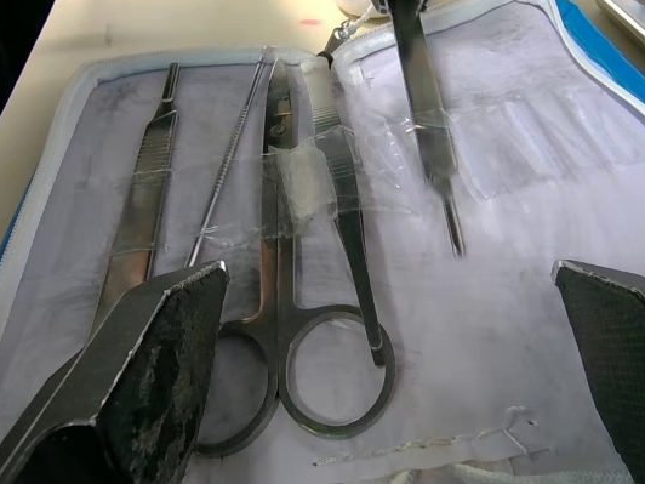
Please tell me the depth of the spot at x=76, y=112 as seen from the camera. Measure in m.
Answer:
0.154 meters
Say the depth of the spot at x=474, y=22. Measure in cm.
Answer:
17.0 centimeters
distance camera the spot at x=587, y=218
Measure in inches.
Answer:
4.3 inches
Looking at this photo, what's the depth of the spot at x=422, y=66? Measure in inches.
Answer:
5.7 inches
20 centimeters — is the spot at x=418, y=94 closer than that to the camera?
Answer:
yes
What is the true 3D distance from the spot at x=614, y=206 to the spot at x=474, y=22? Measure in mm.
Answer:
95 millimeters
